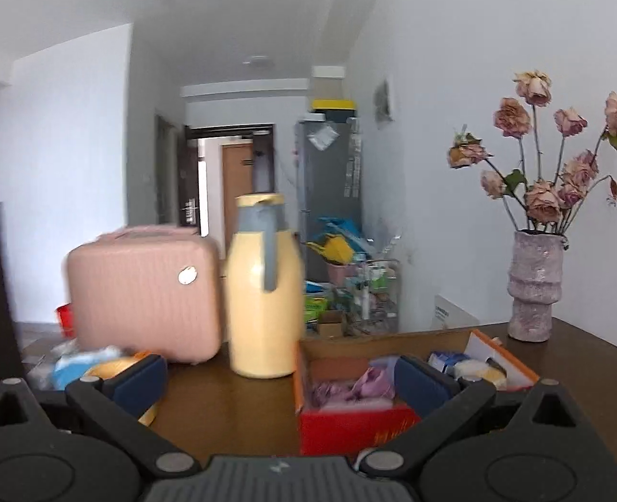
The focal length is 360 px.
- 3D distance between the surface at column 259, row 64 and the surface at column 126, row 139: 6 ft
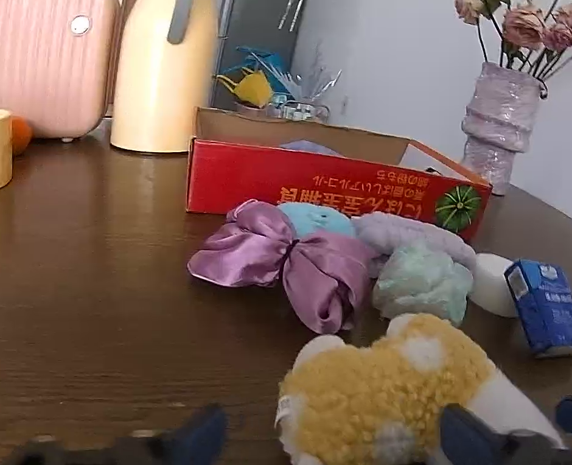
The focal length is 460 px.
- 3D distance between the surface at column 369, row 185 and the surface at column 399, row 449: 1 ft
